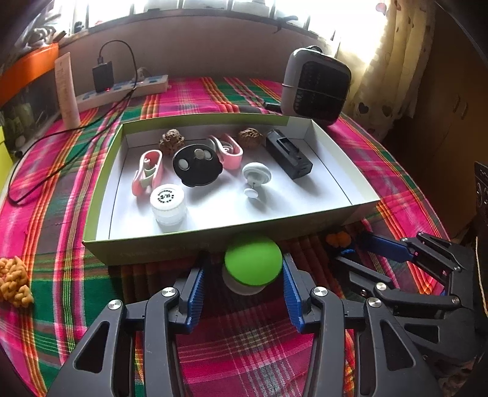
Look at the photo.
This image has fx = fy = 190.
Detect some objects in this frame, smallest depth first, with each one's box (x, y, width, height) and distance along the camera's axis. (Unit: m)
small white jar: [150, 184, 37, 42]; 0.125 m
shallow green white box: [83, 113, 296, 152]; 0.125 m
pink plastic clip: [132, 150, 31, 46]; 0.151 m
black round plastic object: [173, 144, 50, 43]; 0.157 m
white plastic knob: [242, 162, 29, 37]; 0.161 m
black rectangular plastic device: [266, 129, 47, 50]; 0.184 m
pink plastic clip: [210, 134, 33, 36]; 0.185 m
gray black portable speaker: [281, 46, 70, 79]; 0.234 m
white power strip: [76, 75, 92, 37]; 0.288 m

